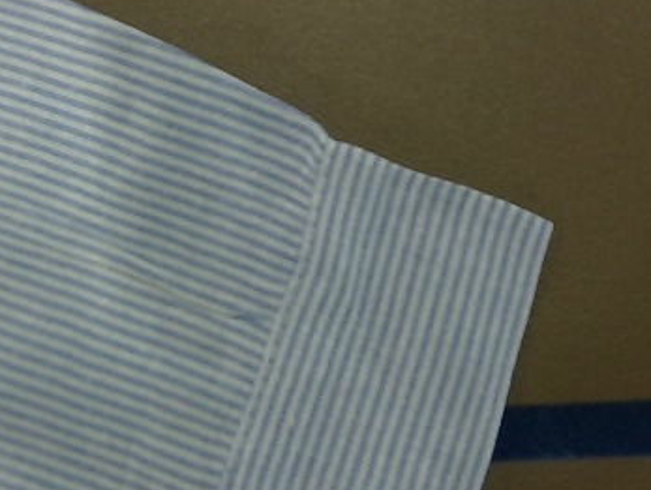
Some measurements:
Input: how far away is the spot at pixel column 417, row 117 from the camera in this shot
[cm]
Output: Roughly 16.3 centimeters from the viewpoint.
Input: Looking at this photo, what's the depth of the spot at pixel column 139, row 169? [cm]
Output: Close to 16.2 centimeters.
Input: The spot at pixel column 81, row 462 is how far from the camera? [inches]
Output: Estimated at 6.4 inches.
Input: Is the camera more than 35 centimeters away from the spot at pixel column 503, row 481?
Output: Nope
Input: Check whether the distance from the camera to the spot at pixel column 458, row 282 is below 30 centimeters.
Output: Yep
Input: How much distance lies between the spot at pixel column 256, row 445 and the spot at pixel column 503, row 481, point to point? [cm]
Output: Approximately 4.5 centimeters.
